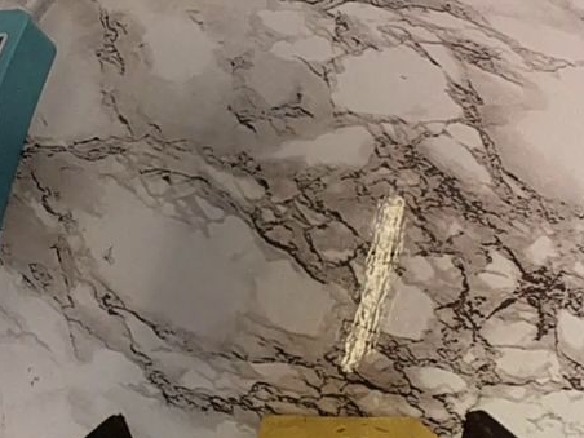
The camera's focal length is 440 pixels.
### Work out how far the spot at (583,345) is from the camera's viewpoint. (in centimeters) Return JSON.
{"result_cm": 16.1}

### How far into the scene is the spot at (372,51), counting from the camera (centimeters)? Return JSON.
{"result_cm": 18.9}

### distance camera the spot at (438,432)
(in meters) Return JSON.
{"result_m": 0.155}

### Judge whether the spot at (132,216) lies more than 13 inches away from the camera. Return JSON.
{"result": false}

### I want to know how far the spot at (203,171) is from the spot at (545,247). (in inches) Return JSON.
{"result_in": 6.0}

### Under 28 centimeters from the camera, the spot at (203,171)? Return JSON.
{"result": true}

